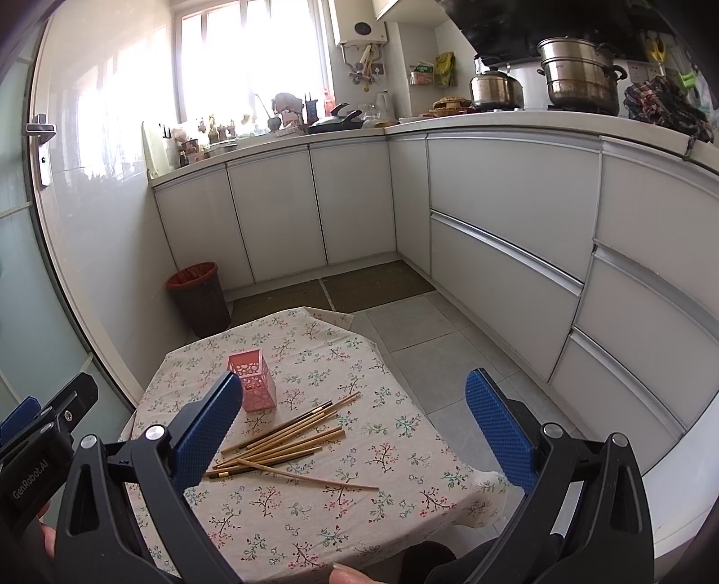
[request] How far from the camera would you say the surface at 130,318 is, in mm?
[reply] The depth is 731 mm.
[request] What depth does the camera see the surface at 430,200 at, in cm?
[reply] Maybe 104.7 cm.
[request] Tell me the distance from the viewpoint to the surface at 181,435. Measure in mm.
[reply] Its depth is about 65 mm.
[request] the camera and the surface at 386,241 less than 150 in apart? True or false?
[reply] true
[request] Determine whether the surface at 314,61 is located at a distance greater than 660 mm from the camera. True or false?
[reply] true
